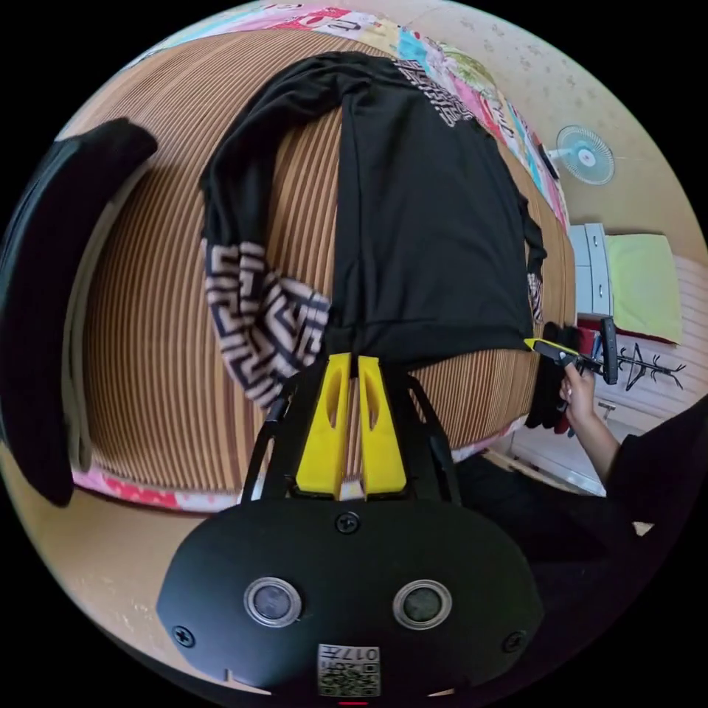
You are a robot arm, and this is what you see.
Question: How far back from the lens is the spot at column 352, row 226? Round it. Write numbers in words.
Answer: Twenty centimetres

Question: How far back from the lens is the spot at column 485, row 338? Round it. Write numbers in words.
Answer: Thirty-five centimetres

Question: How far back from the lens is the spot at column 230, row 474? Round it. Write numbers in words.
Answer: Twenty centimetres

